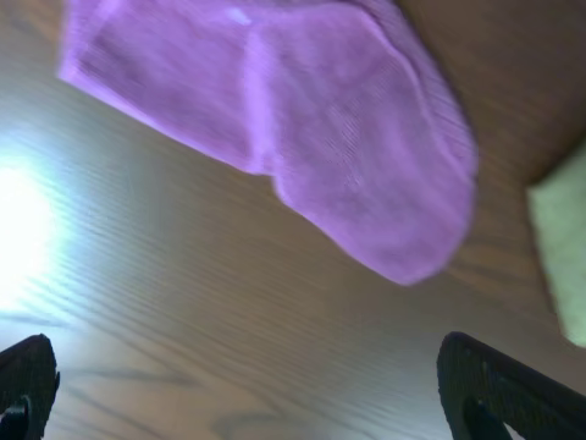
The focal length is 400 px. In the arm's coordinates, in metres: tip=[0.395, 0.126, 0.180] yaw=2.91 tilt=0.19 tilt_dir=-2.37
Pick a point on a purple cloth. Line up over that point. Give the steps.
Purple cloth: at (291, 84)
Going straight down, the gripper lands at: (214, 195)
Offset right in the image ≈ 0.051 m
Offset up in the image ≈ 0.074 m
Image right, in the arm's axes = (cos(yaw), sin(yaw)) = (cos(2.91), sin(2.91)) = (-0.973, 0.230)
Image up, in the arm's axes = (-sin(yaw), cos(yaw)) = (-0.230, -0.973)
Move = offset right · image right + offset up · image up = 0.051 · (-0.973, 0.230) + 0.074 · (-0.230, -0.973) = (-0.067, -0.060) m
New position = tip + move = (0.395, 0.126) + (-0.067, -0.060) = (0.328, 0.066) m
Length of the move = √((-0.067)² + (-0.060)²) = 0.090 m
Lined up before the move (within 0.02 m)? 0.090 ≥ 0.02, so no
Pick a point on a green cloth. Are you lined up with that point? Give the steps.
Green cloth: at (581, 201)
Going straight down, the gripper lands at: (214, 195)
Offset right in the image ≈ 0.251 m
Offset up in the image ≈ -0.001 m
Image right, in the arm's axes = (cos(yaw), sin(yaw)) = (cos(2.91), sin(2.91)) = (-0.973, 0.230)
Image up, in the arm's axes = (-sin(yaw), cos(yaw)) = (-0.230, -0.973)
Move = offset right · image right + offset up · image up = 0.251 · (-0.973, 0.230) + (-0.001) · (-0.230, -0.973) = (-0.244, 0.059) m
New position = tip + move = (0.395, 0.126) + (-0.244, 0.059) = (0.151, 0.185) m
Length of the move = √((-0.244)² + 0.059²) = 0.251 m
Lined up (within 0.02 m)? 0.251 ≥ 0.02, so no
